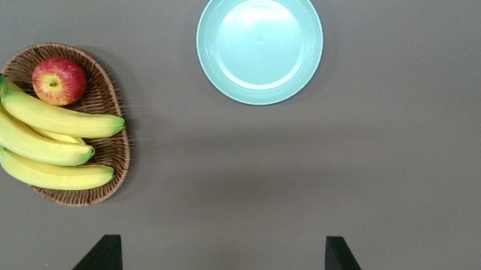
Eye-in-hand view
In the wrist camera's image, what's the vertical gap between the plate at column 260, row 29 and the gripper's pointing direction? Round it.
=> 6 inches up
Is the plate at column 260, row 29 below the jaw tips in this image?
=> no
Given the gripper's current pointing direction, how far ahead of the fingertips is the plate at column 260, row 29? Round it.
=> 16 inches
